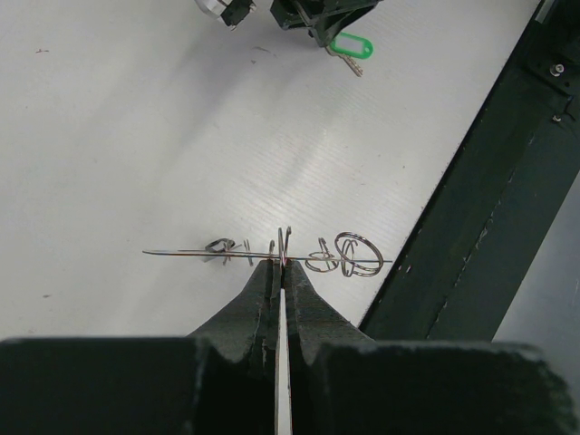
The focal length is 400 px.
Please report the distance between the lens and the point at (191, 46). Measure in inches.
15.7
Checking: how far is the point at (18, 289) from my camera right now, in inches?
14.2
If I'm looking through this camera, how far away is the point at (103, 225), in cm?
37.5
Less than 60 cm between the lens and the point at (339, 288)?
yes
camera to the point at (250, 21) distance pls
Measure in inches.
16.0
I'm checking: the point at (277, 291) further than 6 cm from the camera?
yes
